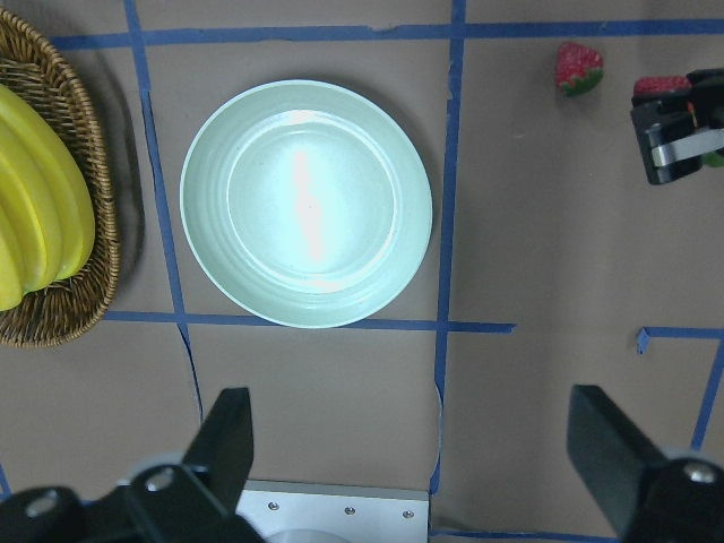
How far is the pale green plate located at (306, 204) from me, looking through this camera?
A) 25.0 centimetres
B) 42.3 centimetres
B) 42.3 centimetres
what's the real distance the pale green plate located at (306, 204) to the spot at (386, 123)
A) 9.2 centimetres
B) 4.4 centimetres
A) 9.2 centimetres
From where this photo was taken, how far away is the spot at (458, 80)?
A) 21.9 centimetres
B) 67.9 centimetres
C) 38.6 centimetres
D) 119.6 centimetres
C) 38.6 centimetres
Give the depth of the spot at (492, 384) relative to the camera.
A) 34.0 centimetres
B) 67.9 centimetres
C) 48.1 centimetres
C) 48.1 centimetres
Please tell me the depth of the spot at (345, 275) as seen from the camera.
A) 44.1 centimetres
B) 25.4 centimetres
A) 44.1 centimetres
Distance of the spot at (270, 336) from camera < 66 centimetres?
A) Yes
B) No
A) Yes
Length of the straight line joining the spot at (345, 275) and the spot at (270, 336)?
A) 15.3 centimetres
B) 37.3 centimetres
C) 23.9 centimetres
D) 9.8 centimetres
D) 9.8 centimetres
